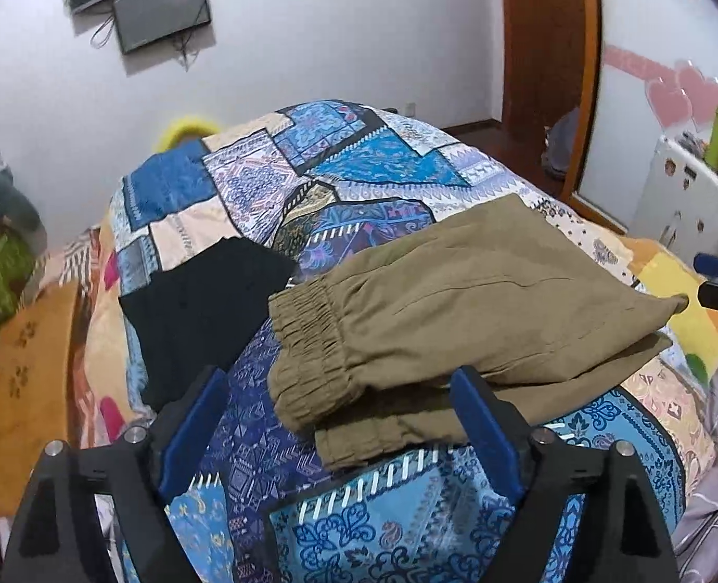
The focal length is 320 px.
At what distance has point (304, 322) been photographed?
0.239 meters

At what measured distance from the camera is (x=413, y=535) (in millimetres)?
132

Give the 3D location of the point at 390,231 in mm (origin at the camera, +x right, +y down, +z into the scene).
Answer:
(41, -76, 404)

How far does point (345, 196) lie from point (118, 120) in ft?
4.283

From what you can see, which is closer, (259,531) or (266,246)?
(259,531)

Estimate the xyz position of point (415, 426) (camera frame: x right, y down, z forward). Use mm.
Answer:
(32, 76, 167)

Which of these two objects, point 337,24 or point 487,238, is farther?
point 337,24

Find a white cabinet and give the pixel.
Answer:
[686, 198]

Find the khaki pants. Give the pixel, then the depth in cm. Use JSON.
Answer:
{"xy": [468, 307], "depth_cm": 19.3}

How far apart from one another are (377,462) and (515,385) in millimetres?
96

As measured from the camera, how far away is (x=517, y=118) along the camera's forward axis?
74.53 inches

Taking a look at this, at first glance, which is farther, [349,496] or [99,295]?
[99,295]

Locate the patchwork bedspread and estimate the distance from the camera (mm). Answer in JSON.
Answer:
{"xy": [337, 536], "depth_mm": 145}

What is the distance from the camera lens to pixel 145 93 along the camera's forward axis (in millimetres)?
949

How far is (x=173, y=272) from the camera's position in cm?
47.7

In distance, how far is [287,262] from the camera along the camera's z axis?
0.447 m

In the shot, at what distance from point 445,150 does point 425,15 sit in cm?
156.7

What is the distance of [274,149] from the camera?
67.0cm

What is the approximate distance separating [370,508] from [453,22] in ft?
7.635

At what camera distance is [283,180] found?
2.098ft

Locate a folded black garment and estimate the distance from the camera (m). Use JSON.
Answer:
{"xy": [203, 307], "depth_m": 0.422}

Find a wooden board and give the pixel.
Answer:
(25, 364)
